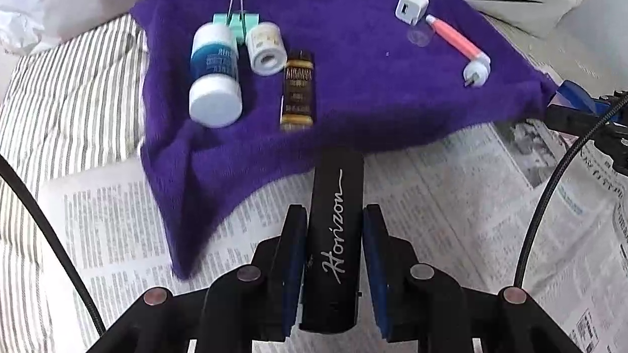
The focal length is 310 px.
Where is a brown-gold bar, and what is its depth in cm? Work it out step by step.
Location: (298, 91)
Opposite edges: (283, 89), (315, 92)
Size in the image = √((315 − 283)² + (92 − 89)²) = 32 px
Physical size ≈ 2.3 cm
Distance from the camera = focal length × physical size ÷ size in the image = 310 × 2.3 ÷ 32 = 22.3 cm
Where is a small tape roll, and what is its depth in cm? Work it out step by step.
Location: (267, 48)
Opposite edges: (248, 54), (283, 43)
Size in the image = √((283 − 248)² + (54 − 43)²) = 37 px
Physical size ≈ 2.7 cm
Distance from the camera = focal length × physical size ÷ size in the image = 310 × 2.7 ÷ 37 = 22.6 cm
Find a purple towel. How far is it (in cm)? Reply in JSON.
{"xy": [353, 68], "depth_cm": 25.9}
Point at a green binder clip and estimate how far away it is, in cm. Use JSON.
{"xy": [236, 15], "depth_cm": 24.7}
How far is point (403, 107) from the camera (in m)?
0.196
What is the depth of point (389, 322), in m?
0.067
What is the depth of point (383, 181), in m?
0.205
